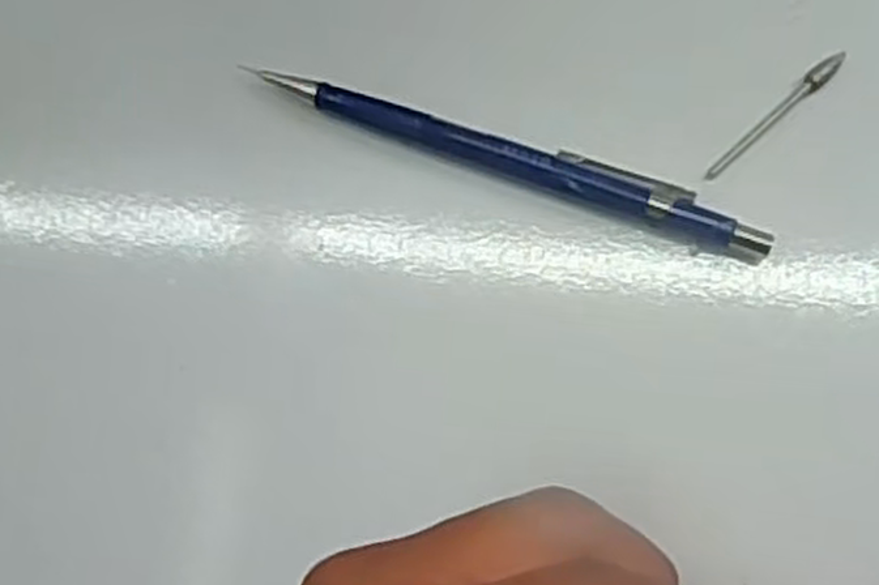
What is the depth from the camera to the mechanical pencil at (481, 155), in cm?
25.9
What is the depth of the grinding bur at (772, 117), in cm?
25.8
